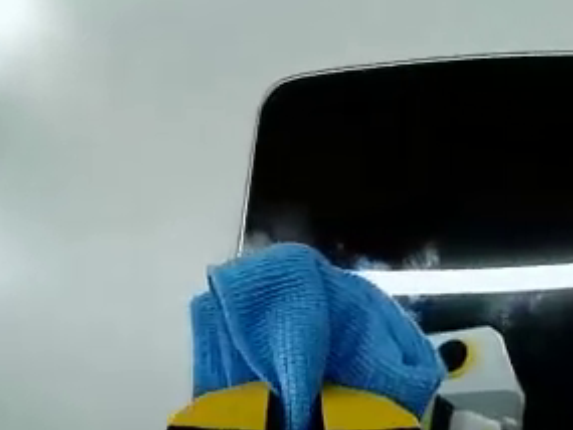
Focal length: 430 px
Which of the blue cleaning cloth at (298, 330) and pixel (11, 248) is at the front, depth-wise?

blue cleaning cloth at (298, 330)

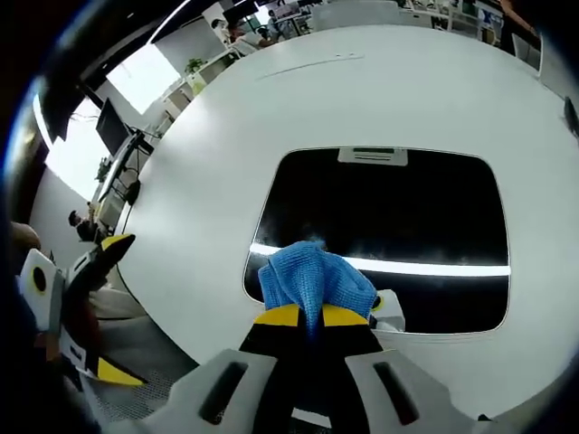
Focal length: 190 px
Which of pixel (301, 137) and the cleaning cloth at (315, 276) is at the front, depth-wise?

cleaning cloth at (315, 276)

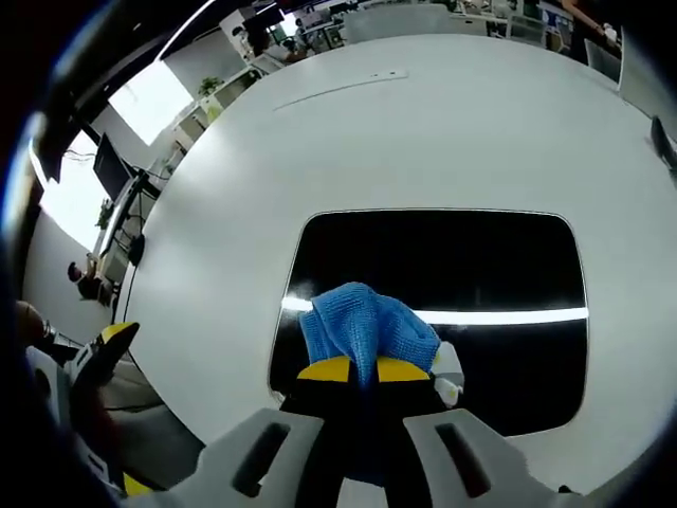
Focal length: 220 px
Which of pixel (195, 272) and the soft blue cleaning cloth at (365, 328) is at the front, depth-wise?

soft blue cleaning cloth at (365, 328)

